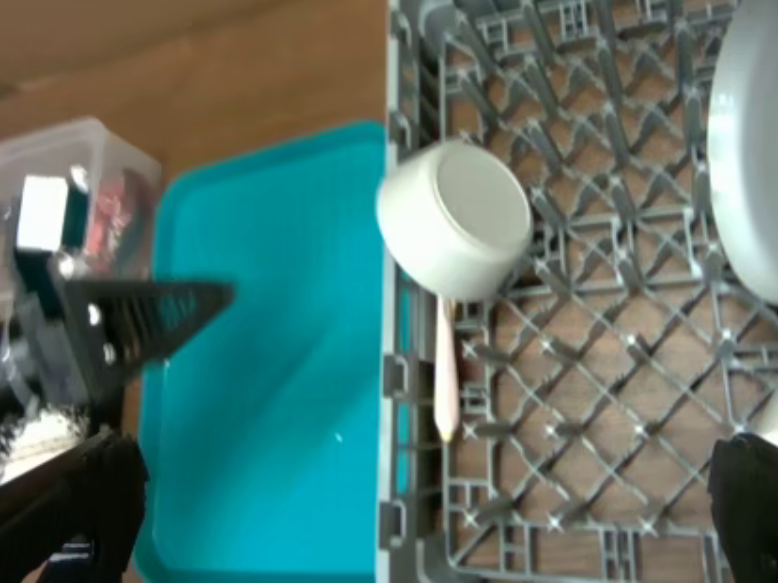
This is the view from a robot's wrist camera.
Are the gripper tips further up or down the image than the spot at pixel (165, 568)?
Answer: Up.
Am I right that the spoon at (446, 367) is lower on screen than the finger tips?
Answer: No.
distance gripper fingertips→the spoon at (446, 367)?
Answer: 368 millimetres.
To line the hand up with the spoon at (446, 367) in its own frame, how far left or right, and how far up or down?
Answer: Right by 12 millimetres, down by 205 millimetres.
